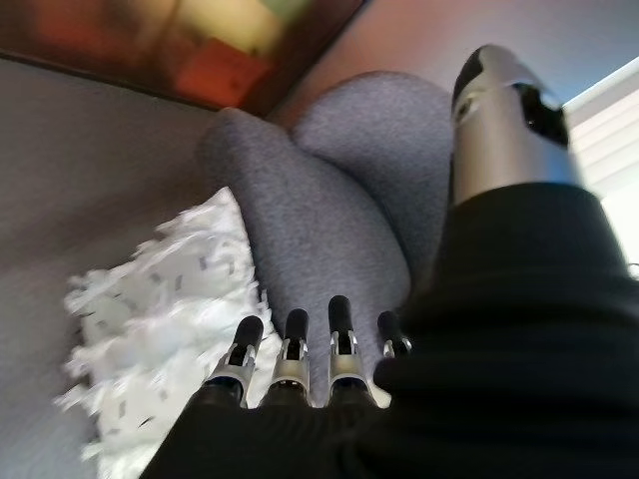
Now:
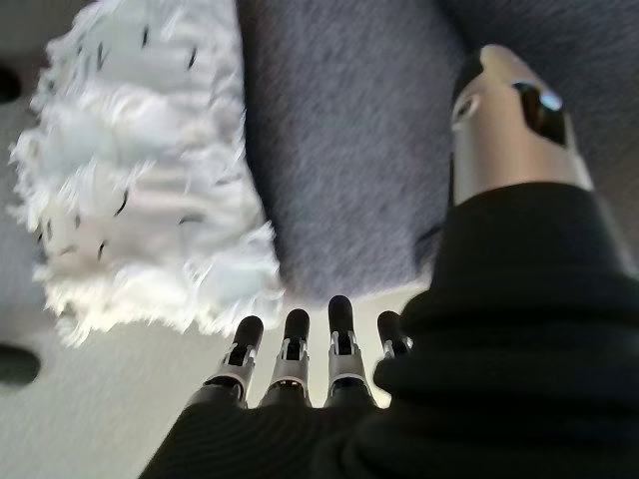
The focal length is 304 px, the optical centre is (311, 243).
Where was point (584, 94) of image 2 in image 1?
[441, 213]
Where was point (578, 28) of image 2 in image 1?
[425, 176]
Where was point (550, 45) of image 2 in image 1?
[413, 187]
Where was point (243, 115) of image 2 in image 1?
[261, 292]
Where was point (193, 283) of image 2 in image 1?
hidden
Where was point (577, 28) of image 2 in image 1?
[424, 176]
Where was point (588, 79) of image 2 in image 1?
[440, 204]
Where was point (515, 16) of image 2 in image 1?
[387, 173]
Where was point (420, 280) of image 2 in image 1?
hidden
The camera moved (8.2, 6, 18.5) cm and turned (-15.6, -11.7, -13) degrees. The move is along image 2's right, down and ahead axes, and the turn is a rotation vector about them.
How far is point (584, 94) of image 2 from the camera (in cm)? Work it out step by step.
In image 1: (441, 213)
Lens distortion: small
Corrected for the turn = (441, 213) rotated by (15.6, 11.7, 13) degrees = (548, 161)
Disparity in y = 161 - 94 = 67 px
Pixels from centre = 161 - 243 = -82 px
Depth = (focal length · move down - pixels from centre · move ahead) / disparity = (304 · 6 - (-82) · 18.5) / 67 = (1824 - (-1517)) / 67 = 3341 / 67 = 49.9 cm
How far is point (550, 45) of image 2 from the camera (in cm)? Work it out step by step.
In image 1: (413, 187)
Lens distortion: small
Corrected for the turn = (413, 187) rotated by (15.6, 11.7, 13) degrees = (524, 122)
Disparity in y = 122 - 45 = 77 px
Pixels from centre = 122 - 243 = -121 px
Depth = (focal length · move down - pixels from centre · move ahead) / disparity = (304 · 6 - (-121) · 18.5) / 77 = (1824 - (-2238.5)) / 77 = 4062.5 / 77 = 52.8 cm
